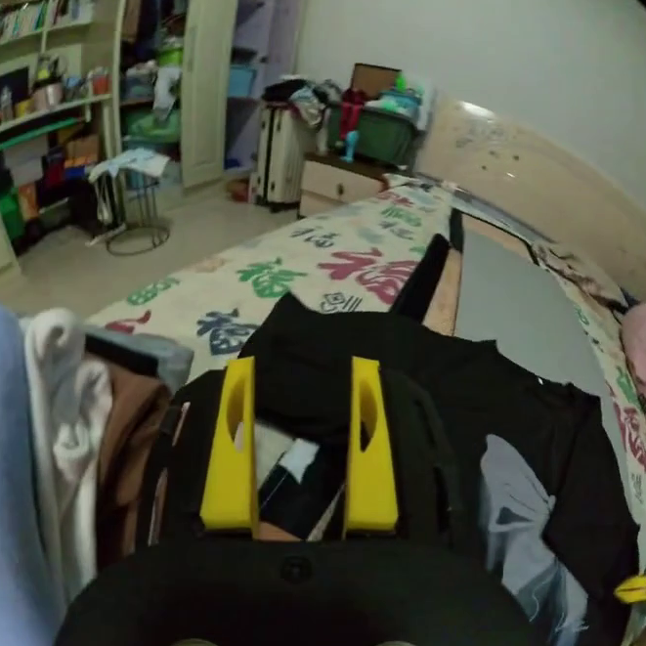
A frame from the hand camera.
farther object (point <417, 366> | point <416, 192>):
point <416, 192>
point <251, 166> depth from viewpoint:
7.7 ft
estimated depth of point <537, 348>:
1.6 ft
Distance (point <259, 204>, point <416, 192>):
4.2 ft
